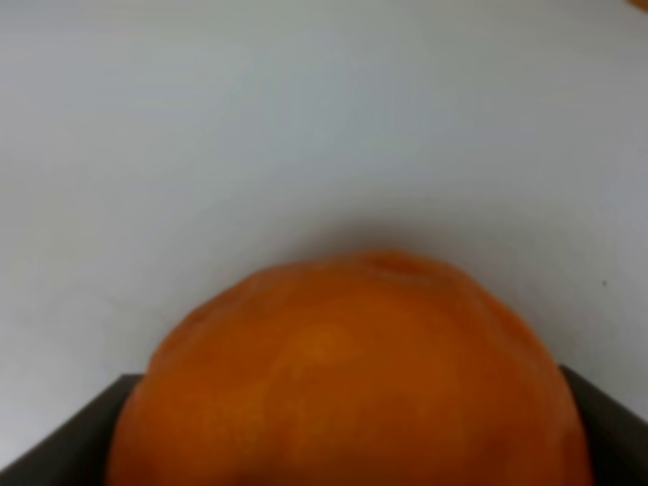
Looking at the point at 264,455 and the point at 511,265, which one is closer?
the point at 264,455

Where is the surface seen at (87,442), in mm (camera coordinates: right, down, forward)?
(-40, 33, 104)

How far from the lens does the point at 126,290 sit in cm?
13.3

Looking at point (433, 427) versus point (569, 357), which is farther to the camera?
point (569, 357)

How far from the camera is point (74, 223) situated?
133 mm

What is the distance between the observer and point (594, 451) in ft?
0.351

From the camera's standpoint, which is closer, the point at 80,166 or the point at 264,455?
the point at 264,455

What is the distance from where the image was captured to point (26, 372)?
5.33 inches

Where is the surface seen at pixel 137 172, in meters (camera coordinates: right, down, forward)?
(-0.040, -0.016, 0.131)

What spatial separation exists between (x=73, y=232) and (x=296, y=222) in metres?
0.048

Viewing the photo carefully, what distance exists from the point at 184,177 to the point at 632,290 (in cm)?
9.7

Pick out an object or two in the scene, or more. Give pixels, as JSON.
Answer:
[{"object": "orange", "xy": [344, 375]}]

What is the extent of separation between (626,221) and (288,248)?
0.070 m

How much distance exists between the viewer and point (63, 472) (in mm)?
97

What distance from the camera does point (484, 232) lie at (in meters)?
0.129

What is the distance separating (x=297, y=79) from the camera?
0.423 feet

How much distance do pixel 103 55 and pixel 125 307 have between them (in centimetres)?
5.4

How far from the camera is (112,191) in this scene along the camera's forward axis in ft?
0.433
